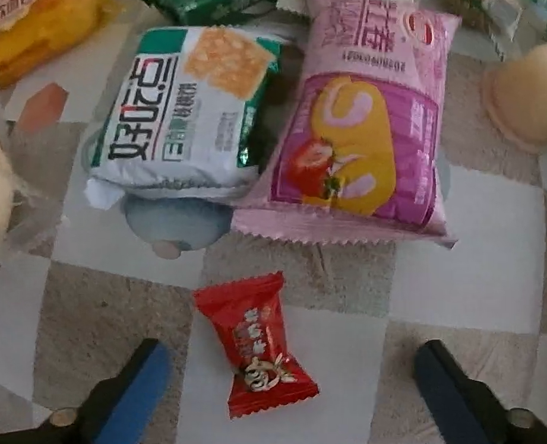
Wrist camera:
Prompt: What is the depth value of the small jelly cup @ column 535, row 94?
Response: The depth is 0.114 meters.

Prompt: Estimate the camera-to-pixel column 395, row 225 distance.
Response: About 0.106 meters.

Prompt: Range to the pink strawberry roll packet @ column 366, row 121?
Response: The pink strawberry roll packet @ column 366, row 121 sits about 0.099 meters away.

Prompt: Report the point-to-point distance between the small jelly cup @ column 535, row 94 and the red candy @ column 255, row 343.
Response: 0.143 meters

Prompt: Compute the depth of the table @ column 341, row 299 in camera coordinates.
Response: 0.123 meters.

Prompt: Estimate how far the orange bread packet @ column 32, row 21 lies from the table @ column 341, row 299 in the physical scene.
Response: Roughly 0.190 meters in a straight line.

